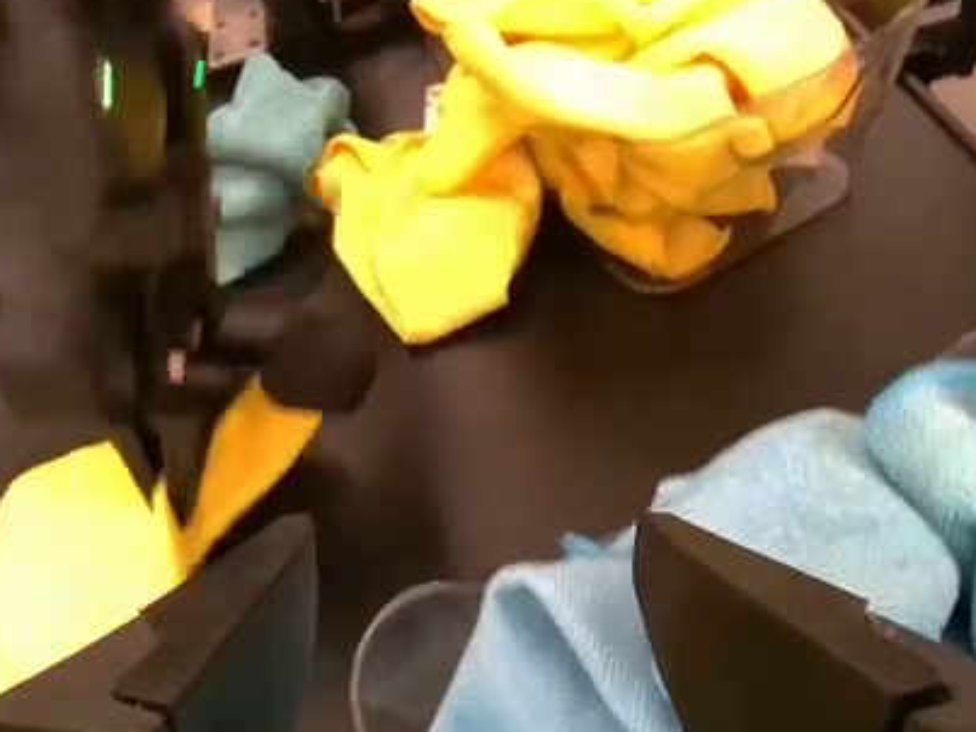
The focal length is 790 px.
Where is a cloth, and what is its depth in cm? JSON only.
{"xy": [633, 90], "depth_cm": 33.8}
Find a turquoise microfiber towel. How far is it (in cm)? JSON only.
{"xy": [272, 127], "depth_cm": 50.7}
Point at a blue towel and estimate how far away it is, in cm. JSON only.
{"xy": [928, 502], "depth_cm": 18.2}
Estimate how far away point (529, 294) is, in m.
0.44
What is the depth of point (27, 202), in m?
0.22
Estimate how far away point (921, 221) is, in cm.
40.5
